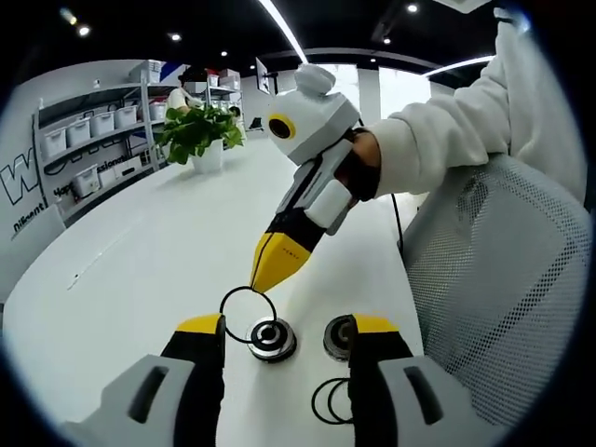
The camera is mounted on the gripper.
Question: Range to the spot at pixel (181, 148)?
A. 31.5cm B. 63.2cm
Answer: B

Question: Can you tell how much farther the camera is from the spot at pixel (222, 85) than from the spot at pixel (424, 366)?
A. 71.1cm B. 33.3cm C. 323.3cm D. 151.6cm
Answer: C

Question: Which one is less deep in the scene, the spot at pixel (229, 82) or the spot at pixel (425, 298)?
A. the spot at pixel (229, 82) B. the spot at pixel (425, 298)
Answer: B

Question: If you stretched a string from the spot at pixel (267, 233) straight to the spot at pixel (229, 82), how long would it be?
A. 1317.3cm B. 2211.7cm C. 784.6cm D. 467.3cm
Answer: D

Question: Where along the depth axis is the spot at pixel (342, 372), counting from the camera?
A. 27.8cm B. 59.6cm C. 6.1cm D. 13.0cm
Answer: D

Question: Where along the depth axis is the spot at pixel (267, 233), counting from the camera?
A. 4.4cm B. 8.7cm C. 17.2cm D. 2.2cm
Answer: C

